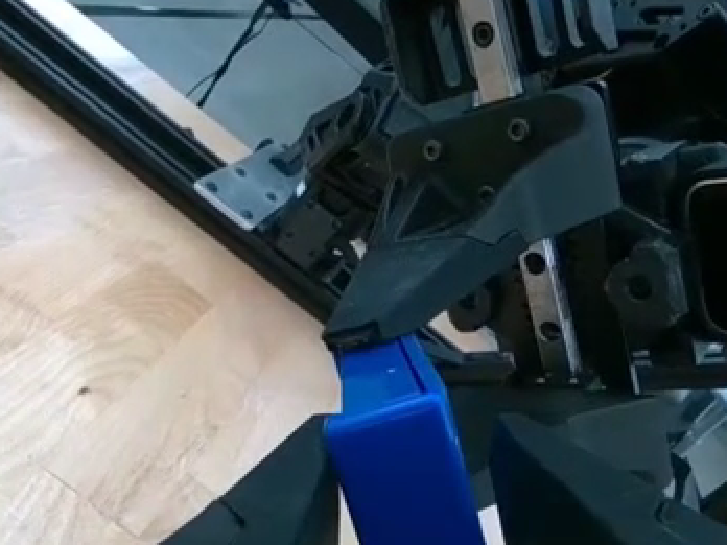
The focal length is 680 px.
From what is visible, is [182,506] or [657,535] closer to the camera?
[657,535]

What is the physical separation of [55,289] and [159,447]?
100 millimetres

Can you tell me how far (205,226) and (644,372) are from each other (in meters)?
0.341

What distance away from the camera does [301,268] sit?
0.473 meters

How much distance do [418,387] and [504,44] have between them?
4.33 inches

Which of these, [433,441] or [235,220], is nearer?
[433,441]

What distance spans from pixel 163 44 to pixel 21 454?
10.676ft

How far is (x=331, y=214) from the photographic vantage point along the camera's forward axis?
46.4cm

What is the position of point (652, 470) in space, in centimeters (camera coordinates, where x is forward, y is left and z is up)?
(16.8, -7.3, -5.0)

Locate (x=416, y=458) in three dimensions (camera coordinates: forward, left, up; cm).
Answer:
(8.5, -0.7, -2.4)

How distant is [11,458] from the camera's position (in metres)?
0.248

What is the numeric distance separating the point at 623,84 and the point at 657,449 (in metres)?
0.130

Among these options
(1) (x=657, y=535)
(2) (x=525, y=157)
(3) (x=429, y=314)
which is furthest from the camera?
(2) (x=525, y=157)

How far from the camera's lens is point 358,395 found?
0.095 meters

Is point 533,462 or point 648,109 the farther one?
point 648,109

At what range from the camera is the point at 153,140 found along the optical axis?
1.614 ft

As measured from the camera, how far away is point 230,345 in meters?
0.387

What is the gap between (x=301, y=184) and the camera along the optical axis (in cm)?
46.9

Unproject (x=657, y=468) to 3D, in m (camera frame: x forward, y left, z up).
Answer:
(0.168, -0.074, -0.050)

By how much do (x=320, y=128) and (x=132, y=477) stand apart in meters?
0.275

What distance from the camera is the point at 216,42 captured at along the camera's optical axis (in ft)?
12.099

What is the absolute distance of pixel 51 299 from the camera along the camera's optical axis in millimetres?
325

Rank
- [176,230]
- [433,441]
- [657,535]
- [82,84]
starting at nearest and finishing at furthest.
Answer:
1. [657,535]
2. [433,441]
3. [176,230]
4. [82,84]
